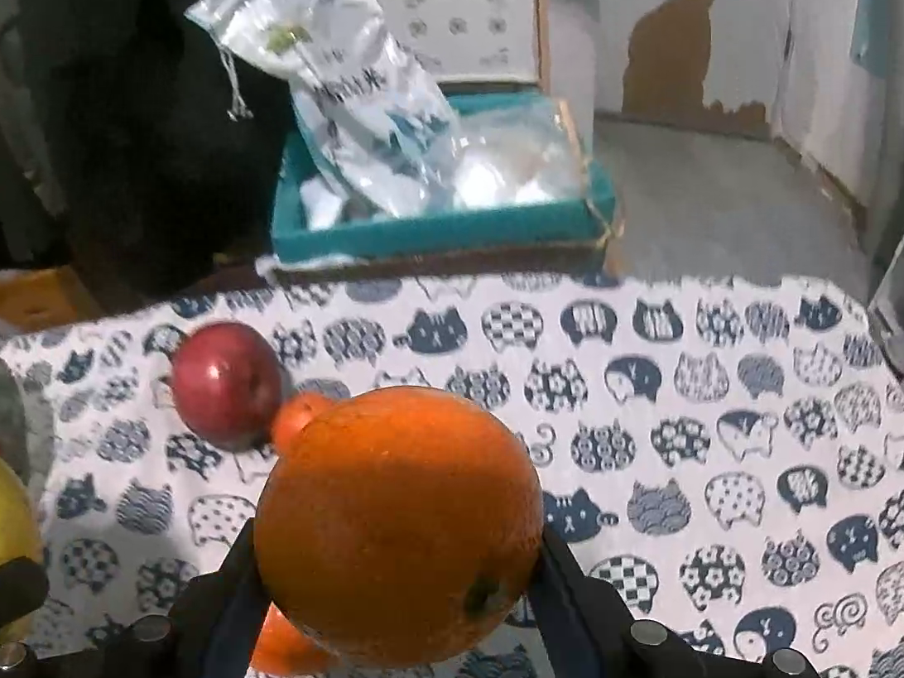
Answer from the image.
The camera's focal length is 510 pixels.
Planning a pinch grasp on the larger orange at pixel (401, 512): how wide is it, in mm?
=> 52 millimeters
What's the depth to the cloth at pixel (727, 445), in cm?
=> 27.4 centimeters
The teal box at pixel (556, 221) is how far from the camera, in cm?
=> 46.5 centimeters
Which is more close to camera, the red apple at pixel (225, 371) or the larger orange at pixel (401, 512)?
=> The larger orange
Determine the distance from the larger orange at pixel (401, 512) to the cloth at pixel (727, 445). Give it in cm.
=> 28.0 centimeters
